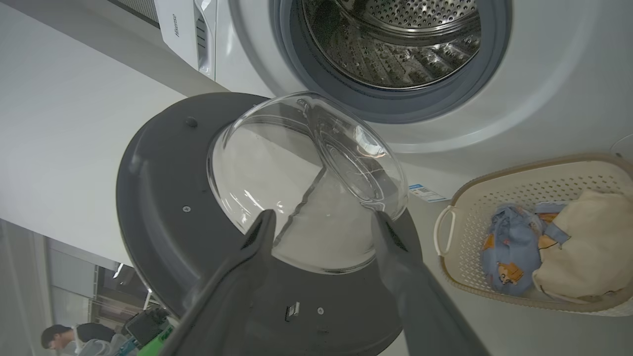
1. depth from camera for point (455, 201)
50.2 centimeters
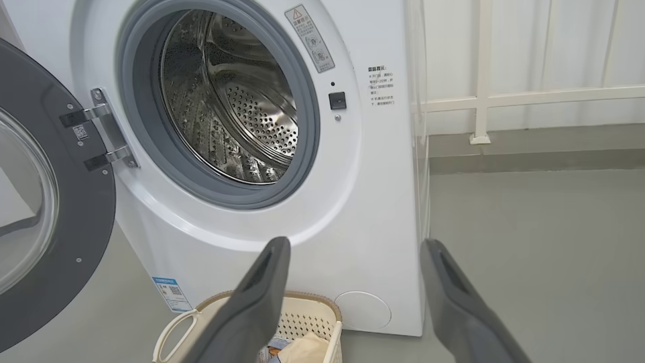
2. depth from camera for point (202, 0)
41.8 centimeters
